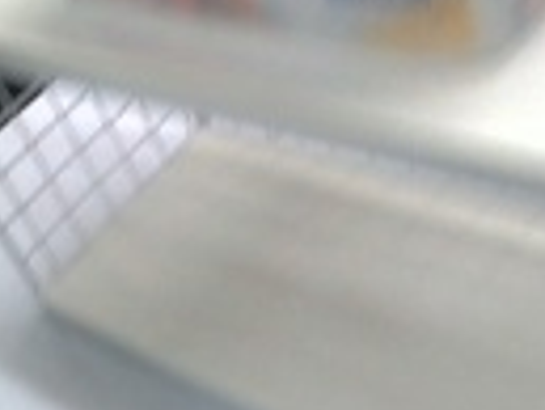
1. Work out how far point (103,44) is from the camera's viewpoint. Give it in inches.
11.9 inches
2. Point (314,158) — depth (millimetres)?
531 millimetres
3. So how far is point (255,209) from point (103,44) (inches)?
8.9 inches
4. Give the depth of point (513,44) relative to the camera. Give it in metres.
0.240 metres
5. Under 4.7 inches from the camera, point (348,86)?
nope
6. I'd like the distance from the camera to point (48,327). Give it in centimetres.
51.2 centimetres
